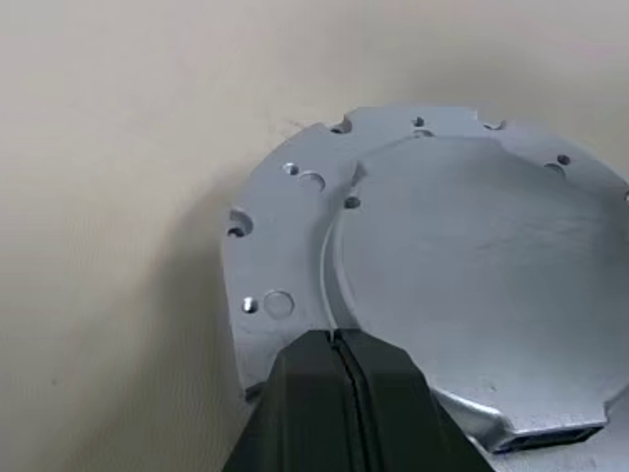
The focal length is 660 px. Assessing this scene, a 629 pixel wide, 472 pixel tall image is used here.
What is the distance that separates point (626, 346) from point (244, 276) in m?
0.07

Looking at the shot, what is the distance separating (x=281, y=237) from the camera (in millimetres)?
118

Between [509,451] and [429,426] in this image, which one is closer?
[429,426]

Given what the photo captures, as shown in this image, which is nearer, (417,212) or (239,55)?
(417,212)

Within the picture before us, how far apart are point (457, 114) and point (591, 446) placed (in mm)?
78

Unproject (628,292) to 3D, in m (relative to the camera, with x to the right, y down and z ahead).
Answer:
(0.056, 0.010, 0.120)

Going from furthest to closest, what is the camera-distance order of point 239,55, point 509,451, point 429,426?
point 239,55 > point 509,451 > point 429,426

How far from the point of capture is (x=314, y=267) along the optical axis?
114 mm

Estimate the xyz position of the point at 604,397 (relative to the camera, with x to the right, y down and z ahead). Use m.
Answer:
(0.046, 0.026, 0.105)

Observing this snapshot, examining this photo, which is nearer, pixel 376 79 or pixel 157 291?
pixel 157 291

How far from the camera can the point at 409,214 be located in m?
0.12

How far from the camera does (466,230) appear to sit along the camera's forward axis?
4.77 inches

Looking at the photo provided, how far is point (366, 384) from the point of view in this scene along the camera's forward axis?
7.3 centimetres

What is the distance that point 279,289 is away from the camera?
0.11 m

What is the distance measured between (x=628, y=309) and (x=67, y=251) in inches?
4.34

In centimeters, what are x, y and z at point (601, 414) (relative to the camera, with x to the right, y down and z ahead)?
(4.5, 2.8, 10.3)

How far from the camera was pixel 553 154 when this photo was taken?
145 millimetres

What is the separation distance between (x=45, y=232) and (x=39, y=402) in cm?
3.9

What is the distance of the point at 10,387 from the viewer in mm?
118

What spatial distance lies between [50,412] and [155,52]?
0.340 feet

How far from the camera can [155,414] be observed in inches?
4.79

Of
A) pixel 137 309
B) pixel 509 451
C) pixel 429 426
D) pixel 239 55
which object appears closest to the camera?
pixel 429 426
